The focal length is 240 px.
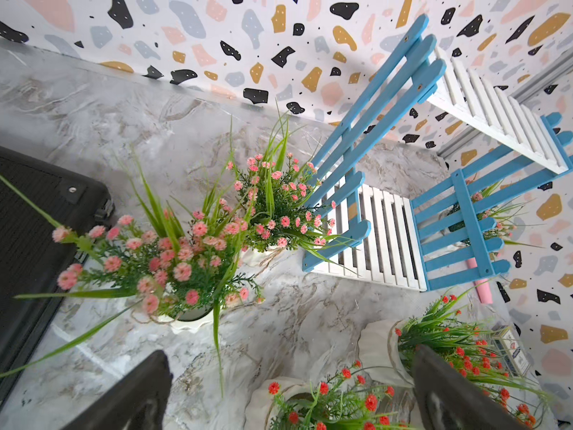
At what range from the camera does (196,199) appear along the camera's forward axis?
0.391 metres

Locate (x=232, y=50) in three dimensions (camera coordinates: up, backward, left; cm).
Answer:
(28.0, -45.0, 9.8)

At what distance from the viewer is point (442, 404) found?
0.242 feet

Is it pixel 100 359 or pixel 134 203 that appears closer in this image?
pixel 100 359

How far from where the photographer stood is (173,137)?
1.372ft

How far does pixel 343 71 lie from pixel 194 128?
329mm

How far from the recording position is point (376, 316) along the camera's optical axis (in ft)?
1.436

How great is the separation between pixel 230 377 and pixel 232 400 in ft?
0.081

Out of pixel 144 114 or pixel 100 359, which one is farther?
pixel 144 114

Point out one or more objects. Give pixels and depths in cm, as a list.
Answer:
- pink plant [167,260]: 18.1 cm

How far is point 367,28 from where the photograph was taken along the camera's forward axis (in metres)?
0.452

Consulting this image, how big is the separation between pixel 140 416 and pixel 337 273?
0.374m

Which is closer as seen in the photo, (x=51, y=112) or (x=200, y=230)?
(x=200, y=230)

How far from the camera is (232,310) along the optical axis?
34.6cm

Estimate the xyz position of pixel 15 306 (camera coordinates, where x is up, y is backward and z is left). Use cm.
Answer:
(-7.8, -22.4, 24.7)

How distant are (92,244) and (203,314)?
0.130 metres

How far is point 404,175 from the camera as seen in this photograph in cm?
65.4

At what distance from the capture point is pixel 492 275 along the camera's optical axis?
0.389 meters
